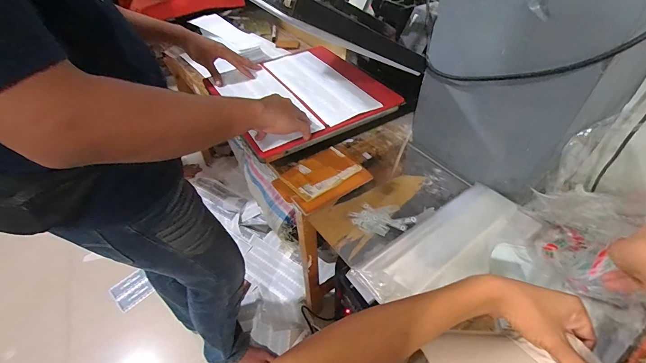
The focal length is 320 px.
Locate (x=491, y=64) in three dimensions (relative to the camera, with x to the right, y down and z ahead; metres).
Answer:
(0.311, -0.216, 0.597)

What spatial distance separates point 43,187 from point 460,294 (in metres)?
0.611

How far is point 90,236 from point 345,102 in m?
0.585

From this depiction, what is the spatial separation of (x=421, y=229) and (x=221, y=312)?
64.9cm

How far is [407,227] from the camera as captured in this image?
0.644m

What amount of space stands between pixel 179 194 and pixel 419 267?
486mm

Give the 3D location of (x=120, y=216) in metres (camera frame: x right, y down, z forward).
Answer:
(-0.370, 0.065, 0.591)

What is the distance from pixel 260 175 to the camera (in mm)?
1384

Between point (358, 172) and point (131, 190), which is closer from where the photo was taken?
point (131, 190)

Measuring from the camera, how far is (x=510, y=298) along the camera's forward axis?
1.164 ft

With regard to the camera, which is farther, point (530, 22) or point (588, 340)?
point (530, 22)

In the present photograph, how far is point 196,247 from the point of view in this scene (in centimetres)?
72.9

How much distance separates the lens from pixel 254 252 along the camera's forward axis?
1487 millimetres

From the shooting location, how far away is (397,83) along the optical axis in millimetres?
1034

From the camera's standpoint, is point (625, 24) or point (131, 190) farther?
point (131, 190)

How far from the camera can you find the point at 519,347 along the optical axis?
366 millimetres

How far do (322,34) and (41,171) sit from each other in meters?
0.490

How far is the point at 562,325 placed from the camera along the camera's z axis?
349 millimetres

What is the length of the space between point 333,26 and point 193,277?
0.641 metres

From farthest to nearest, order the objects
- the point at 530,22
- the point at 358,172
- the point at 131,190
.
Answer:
the point at 358,172 > the point at 131,190 > the point at 530,22

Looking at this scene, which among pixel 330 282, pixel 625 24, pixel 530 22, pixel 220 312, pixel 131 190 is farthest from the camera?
pixel 330 282

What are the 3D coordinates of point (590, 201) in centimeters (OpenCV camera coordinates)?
(55.0, 4.2, 66.4)

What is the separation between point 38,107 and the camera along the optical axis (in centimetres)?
29.5
